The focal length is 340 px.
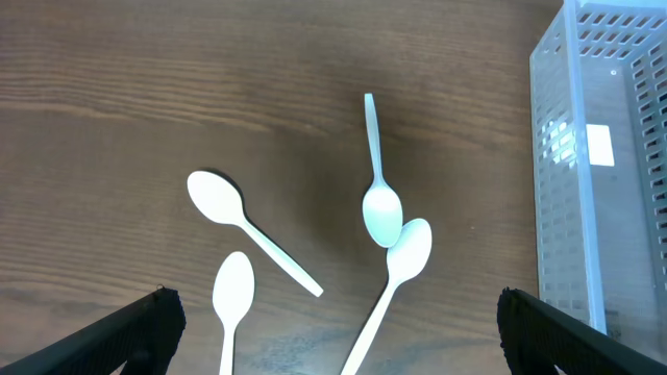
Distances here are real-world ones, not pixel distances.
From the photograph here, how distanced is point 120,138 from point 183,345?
22.3 centimetres

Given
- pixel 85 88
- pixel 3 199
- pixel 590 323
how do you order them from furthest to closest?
pixel 85 88 → pixel 3 199 → pixel 590 323

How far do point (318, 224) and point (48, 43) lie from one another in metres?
0.39

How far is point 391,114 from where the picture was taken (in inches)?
14.20

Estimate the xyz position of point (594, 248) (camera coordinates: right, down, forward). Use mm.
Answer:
(178, 42, 232)

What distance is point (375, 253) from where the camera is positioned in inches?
12.50

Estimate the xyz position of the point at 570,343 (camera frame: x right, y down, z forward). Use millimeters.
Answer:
(47, 31, 67)

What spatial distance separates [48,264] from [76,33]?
0.27 metres

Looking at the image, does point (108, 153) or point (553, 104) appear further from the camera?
point (108, 153)

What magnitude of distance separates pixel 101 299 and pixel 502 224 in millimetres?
383

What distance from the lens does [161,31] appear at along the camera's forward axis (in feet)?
1.31

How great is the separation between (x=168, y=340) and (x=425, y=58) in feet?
1.23

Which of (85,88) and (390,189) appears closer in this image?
(390,189)

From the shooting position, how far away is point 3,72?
1.263 ft

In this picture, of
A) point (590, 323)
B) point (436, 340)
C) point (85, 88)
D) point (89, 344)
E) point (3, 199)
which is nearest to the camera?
point (89, 344)

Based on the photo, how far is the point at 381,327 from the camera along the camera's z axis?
0.980 ft

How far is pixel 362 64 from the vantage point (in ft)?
1.25

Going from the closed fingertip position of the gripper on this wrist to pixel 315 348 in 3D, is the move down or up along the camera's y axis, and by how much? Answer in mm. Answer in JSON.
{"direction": "down", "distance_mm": 106}

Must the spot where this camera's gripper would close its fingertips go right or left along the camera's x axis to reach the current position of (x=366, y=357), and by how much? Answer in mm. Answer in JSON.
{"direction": "right", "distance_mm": 27}

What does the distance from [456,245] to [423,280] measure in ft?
0.15

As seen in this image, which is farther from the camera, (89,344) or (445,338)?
(445,338)

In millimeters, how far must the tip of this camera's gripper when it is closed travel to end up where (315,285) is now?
222

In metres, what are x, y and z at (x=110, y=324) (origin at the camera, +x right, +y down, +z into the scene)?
(-0.047, 0.028, 0.069)

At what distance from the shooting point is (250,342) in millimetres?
297

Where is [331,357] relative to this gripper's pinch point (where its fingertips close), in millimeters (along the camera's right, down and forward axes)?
(-3, 113, 197)

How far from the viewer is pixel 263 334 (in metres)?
0.30

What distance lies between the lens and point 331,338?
0.30 m
